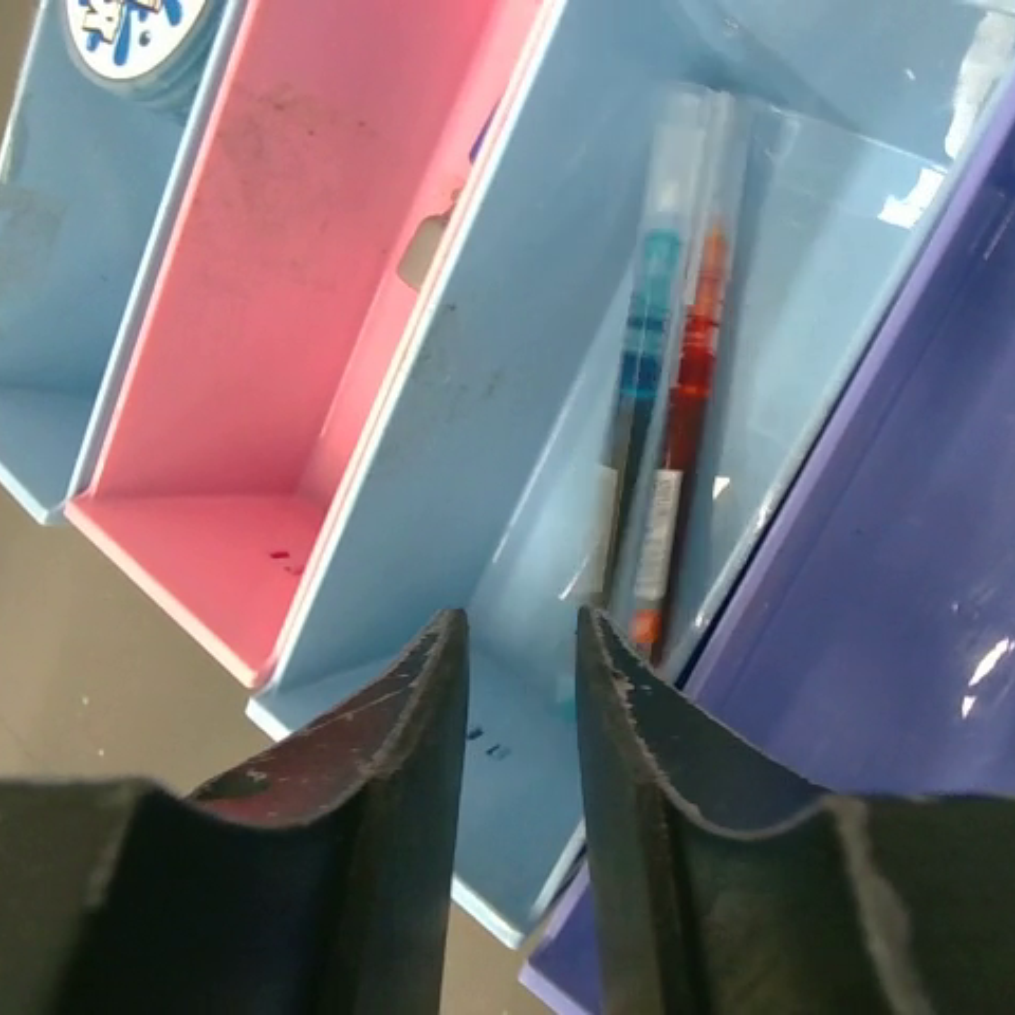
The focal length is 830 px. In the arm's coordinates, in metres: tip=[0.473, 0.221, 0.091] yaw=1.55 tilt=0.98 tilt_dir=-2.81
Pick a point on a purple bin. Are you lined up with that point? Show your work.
Purple bin: pixel (977, 601)
Going straight down, the gripper lands at: (633, 602)
Error right in the image ~ 0.075 m
Error up in the image ~ 0.004 m
Image right, in the arm's axes = (cos(yaw), sin(yaw)) = (cos(1.55), sin(1.55)) = (0.021, 1.000)
Image up, in the arm's axes = (-sin(yaw), cos(yaw)) = (-1.000, 0.021)
Move = error right * image right + error up * image up = 0.075 * (0.021, 1.000) + 0.004 * (-1.000, 0.021) = (-0.002, 0.075) m
New position = tip + move = (0.473, 0.221) + (-0.002, 0.075) = (0.471, 0.296) m
Distance to move = sqrt((-0.002)**2 + 0.075**2) = 0.075 m
Lined up (within 0.02 m)? 0.075 >= 0.02, so no
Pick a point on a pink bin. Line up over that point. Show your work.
Pink bin: pixel (354, 111)
Going straight down, the gripper lands at: (633, 602)
Error right in the image ~ -0.065 m
Error up in the image ~ 0.123 m
Image right, in the arm's axes = (cos(yaw), sin(yaw)) = (cos(1.55), sin(1.55)) = (0.021, 1.000)
Image up, in the arm's axes = (-sin(yaw), cos(yaw)) = (-1.000, 0.021)
Move = error right * image right + error up * image up = -0.065 * (0.021, 1.000) + 0.123 * (-1.000, 0.021) = (-0.124, -0.062) m
New position = tip + move = (0.473, 0.221) + (-0.124, -0.062) = (0.349, 0.159) m
Distance to move = sqrt((-0.124)**2 + (-0.062)**2) = 0.139 m
Lined up to begin with (within 0.02 m)? 0.139 >= 0.02, so no
